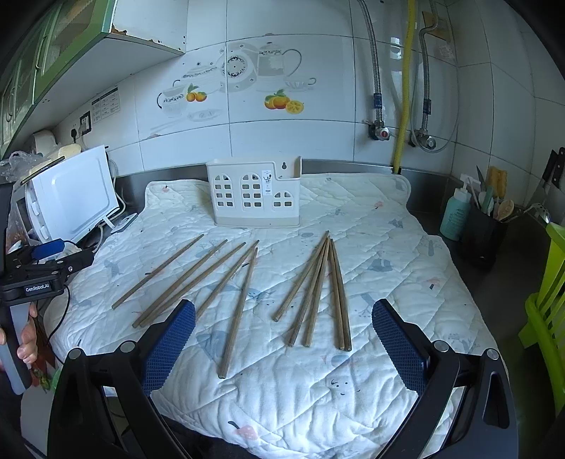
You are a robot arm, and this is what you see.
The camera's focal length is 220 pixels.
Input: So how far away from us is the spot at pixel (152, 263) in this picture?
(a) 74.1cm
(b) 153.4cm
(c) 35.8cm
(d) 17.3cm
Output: c
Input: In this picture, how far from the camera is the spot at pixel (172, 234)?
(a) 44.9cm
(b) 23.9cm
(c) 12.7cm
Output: a
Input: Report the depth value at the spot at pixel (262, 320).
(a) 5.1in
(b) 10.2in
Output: b
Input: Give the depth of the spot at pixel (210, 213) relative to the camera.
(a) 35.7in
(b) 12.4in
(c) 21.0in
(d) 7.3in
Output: c
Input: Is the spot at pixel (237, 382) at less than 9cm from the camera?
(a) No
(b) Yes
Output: a
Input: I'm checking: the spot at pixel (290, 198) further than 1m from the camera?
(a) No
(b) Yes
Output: a
